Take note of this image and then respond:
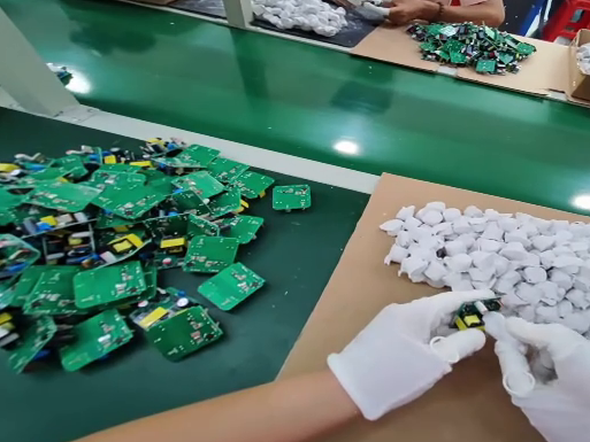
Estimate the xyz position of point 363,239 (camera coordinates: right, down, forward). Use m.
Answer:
(0.074, 0.029, 0.410)

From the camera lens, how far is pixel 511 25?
6.935ft

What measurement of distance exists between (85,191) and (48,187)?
0.085 feet

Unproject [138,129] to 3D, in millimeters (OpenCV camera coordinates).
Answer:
(-195, -159, 533)

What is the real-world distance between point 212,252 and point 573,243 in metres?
0.37

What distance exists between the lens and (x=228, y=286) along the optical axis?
386mm

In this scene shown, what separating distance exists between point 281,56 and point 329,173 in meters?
0.53

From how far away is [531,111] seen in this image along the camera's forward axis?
66.3 cm

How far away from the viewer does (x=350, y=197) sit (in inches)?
17.64

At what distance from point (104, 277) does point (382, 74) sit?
65.0 cm

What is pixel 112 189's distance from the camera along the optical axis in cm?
42.3

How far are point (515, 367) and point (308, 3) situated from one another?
2.922 ft

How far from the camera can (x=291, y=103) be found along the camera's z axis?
113.7cm

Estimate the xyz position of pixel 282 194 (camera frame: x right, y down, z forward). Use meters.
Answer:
(-0.014, -0.040, 0.445)

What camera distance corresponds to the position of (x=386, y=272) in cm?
38.1

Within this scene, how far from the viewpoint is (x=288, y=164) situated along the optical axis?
0.48m

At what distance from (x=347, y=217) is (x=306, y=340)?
0.16 metres

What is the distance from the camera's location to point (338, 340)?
0.36 metres

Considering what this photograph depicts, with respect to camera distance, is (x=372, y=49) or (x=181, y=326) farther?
(x=372, y=49)
